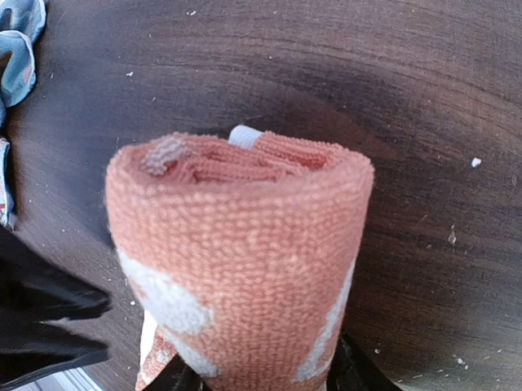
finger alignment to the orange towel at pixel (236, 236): left by 0.6 cm and up by 6.5 cm
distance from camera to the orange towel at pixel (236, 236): 4.1 cm
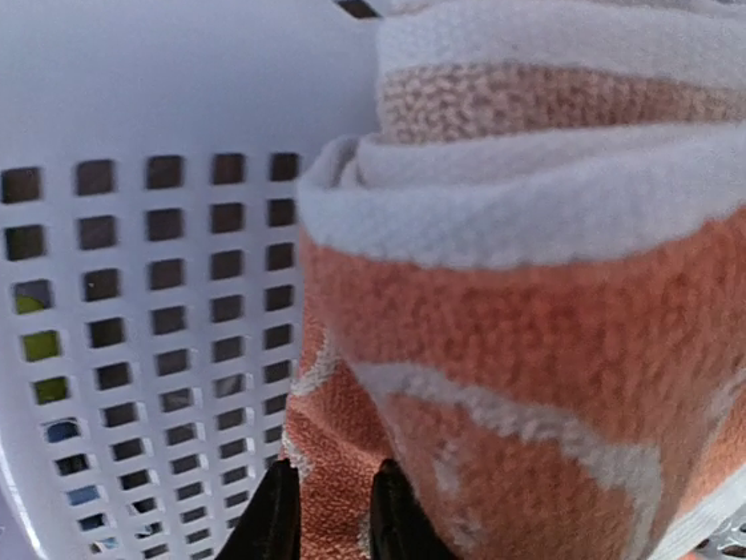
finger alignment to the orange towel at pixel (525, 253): right by 2.5 cm and up by 6.3 cm
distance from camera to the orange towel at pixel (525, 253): 5.6 cm
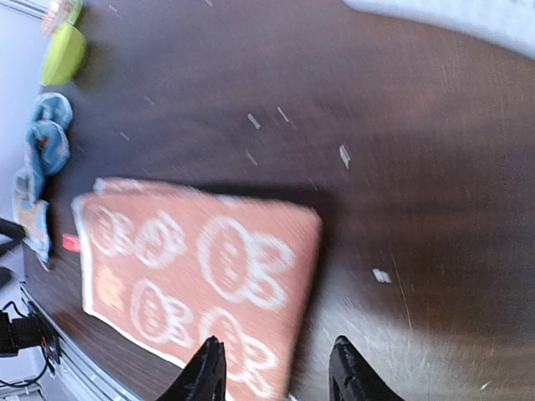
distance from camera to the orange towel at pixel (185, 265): 18.2 cm
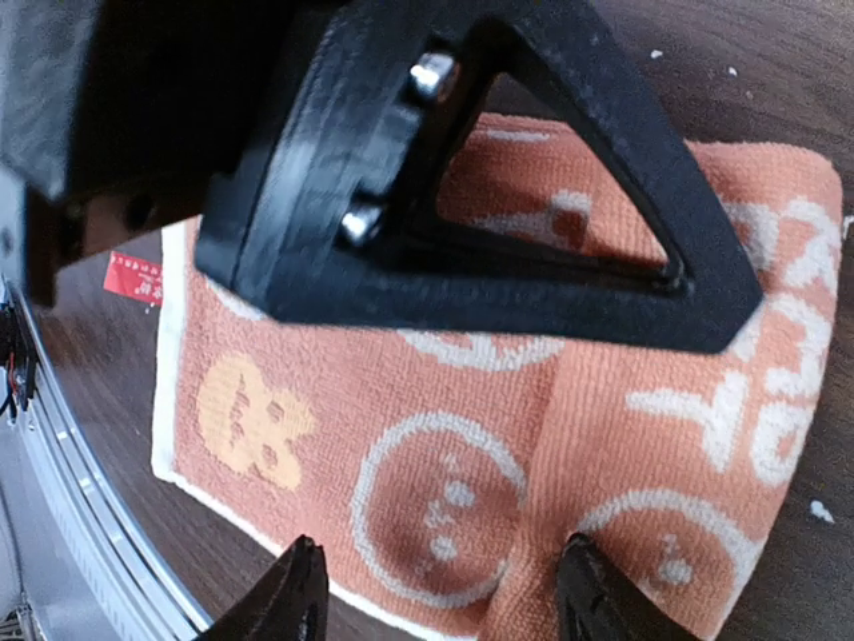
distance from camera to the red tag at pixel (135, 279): 14.6 cm
